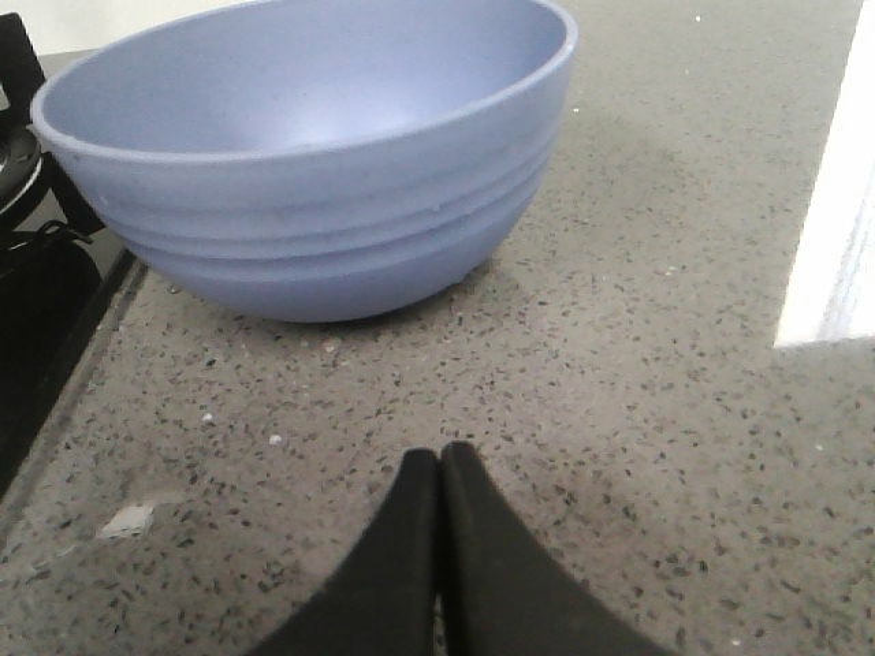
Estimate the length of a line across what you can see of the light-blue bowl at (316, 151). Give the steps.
True size ~ 11.9 cm
Edge pixels: (58, 161), (546, 161)
Size in pixels = 546 - 58 = 488 px
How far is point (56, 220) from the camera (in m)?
0.28
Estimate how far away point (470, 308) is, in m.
0.21
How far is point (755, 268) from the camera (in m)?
0.21
